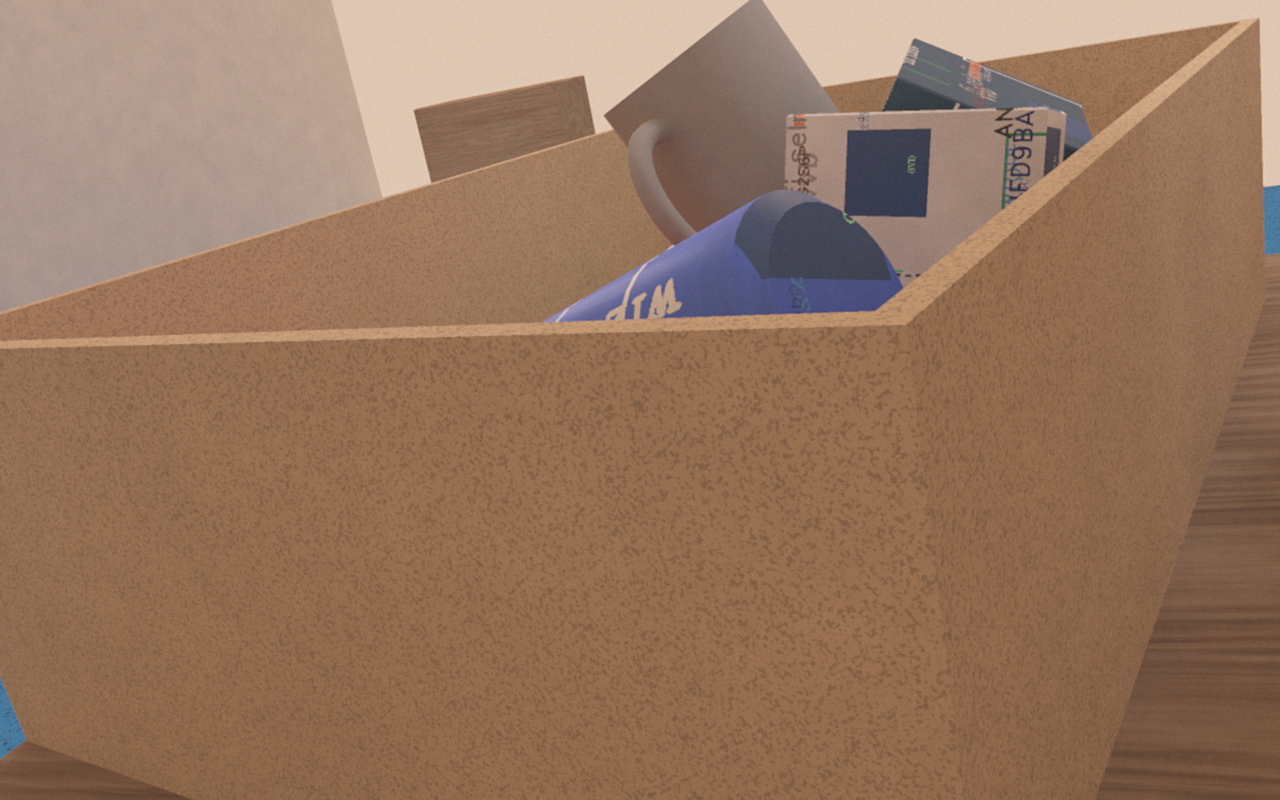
the point at 1199,352 distance to camera - 470 millimeters
Distance (the point at 747,157, the point at 562,538) - 246 millimeters
depth to the point at 555,307 - 736 millimeters
